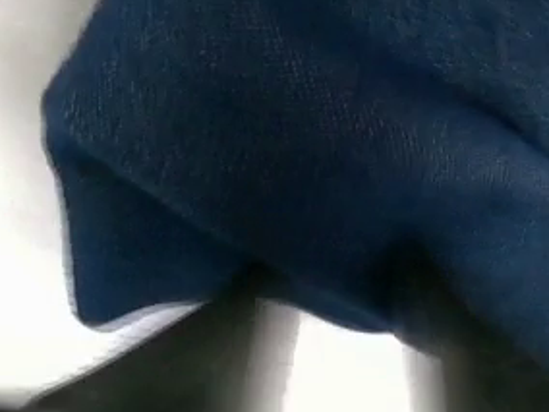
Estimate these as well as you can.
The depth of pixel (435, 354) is 9.0cm.
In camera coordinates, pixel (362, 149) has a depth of 11.9cm.
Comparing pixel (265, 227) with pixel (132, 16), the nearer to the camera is pixel (132, 16).
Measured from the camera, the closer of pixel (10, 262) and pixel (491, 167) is pixel (491, 167).
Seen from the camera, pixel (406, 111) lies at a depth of 11.7cm.
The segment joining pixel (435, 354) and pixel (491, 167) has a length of 4.4cm.
